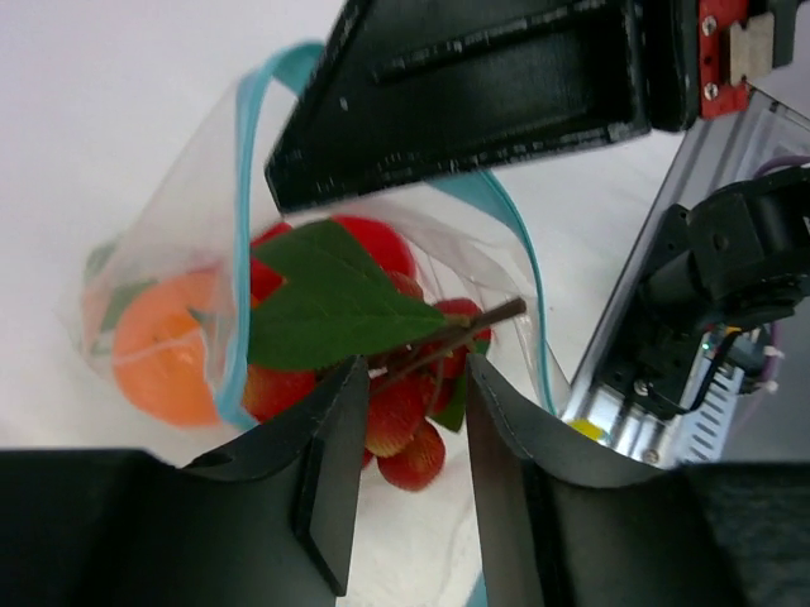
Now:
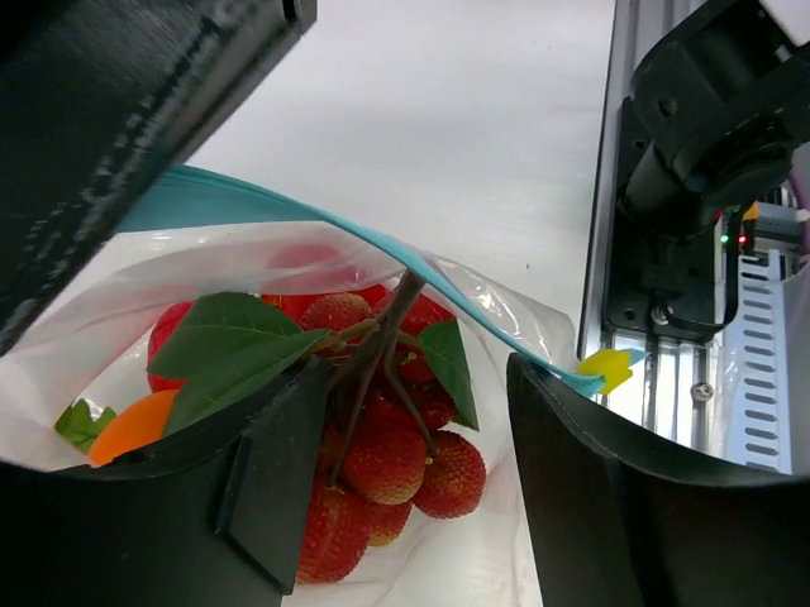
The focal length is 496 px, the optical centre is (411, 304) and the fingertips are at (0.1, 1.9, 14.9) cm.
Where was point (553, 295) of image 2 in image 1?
[564, 339]
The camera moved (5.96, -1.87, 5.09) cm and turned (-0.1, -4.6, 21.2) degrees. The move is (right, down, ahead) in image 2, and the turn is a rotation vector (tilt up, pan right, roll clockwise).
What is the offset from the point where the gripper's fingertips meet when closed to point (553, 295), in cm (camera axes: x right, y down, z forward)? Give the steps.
Match in image 1: (564, 339)
Lens distortion: small
With the camera's turn undone = (564, 339) rotated by (0.1, 4.6, -21.2) degrees = (610, 272)
Disparity in x = 610 - 553 = 57 px
Pixels from centre = 610 - 411 = 199 px
Depth = (focal length · move right - pixels from centre · move ahead) / disparity = (496 · 5.96 - 199 · 5.09) / 57 = (2956.16 - 1012.91) / 57 = 1943.25 / 57 = 34.1 cm
Right of the camera = (x - centre x) · depth / focal length = (553 - 411) · 34.1 / 496 = 9.8 cm
Down from the camera = (y - centre y) · depth / focal length = (295 - 304) · 34.1 / 496 = -0.6 cm
Offset = (right, down, depth) - fingertips = (9.8, -0.6, 34.1) - (0.1, 1.9, 14.9) = (9.7, -2.5, 19.2) cm
If I closed now, would that point be between the fingertips? no
